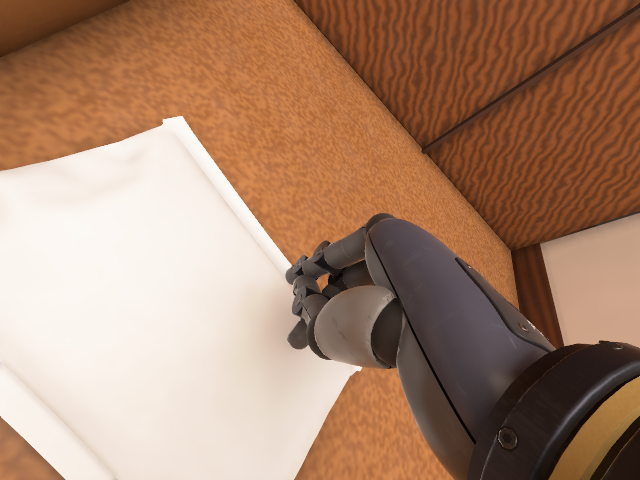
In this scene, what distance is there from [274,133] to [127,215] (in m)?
0.240

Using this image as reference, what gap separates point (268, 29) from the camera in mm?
472

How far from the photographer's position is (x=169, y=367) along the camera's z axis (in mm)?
184

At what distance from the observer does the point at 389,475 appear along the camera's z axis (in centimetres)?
31.0

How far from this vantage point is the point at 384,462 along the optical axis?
312 mm

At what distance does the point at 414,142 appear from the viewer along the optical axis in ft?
2.229

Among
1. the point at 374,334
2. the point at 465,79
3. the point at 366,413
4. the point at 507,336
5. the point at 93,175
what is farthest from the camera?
the point at 465,79

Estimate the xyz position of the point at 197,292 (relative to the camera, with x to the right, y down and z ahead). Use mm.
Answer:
(-84, 36, 206)

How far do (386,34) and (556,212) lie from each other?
0.556 m

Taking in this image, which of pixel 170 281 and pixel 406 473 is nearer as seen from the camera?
pixel 170 281

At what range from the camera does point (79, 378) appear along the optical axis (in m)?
0.163

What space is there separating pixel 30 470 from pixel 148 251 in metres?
0.131

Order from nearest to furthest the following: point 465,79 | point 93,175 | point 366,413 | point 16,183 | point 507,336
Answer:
point 507,336, point 16,183, point 93,175, point 366,413, point 465,79

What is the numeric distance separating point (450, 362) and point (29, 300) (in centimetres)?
20.6

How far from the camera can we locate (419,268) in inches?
3.93

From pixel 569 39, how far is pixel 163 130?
627mm

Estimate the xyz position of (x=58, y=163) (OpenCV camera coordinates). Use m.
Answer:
(-0.174, -0.051, 0.200)

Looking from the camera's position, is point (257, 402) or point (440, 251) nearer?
point (440, 251)

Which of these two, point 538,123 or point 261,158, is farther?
point 538,123

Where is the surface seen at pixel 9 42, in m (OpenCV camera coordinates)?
(-0.230, -0.147, 0.223)

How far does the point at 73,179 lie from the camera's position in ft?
0.645

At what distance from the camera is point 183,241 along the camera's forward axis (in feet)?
0.699

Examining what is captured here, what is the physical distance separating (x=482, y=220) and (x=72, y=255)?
826 millimetres
